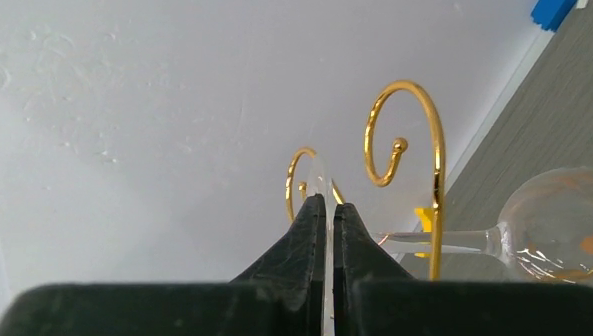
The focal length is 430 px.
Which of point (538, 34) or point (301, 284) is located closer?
point (301, 284)

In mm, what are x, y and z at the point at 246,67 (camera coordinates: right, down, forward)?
(-51, -105, 456)

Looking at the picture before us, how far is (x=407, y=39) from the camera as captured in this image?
0.472 m

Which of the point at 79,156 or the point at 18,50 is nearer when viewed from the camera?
the point at 18,50

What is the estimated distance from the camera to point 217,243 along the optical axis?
0.648 m

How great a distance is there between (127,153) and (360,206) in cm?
33.3

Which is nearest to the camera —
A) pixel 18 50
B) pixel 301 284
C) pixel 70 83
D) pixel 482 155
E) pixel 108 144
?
pixel 301 284

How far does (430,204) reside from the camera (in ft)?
2.250

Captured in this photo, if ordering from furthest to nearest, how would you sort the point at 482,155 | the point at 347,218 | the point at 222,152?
the point at 482,155
the point at 222,152
the point at 347,218

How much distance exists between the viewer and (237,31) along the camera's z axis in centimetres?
42.6

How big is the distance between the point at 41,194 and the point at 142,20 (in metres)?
0.254

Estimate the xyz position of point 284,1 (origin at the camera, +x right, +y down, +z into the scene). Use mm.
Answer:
(-11, -160, 414)

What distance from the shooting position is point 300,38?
17.52 inches

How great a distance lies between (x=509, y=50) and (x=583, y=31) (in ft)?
0.294

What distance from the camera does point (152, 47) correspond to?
420 millimetres

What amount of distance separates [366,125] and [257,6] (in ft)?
0.684

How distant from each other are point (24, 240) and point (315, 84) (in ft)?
1.339

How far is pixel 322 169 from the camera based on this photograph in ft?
1.893

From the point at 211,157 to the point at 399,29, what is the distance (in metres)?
0.264

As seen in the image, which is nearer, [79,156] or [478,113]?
[79,156]

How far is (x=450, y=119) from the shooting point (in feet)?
1.872

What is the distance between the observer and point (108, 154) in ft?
1.637

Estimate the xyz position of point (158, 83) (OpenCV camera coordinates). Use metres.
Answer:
(-0.137, -0.085, 0.449)
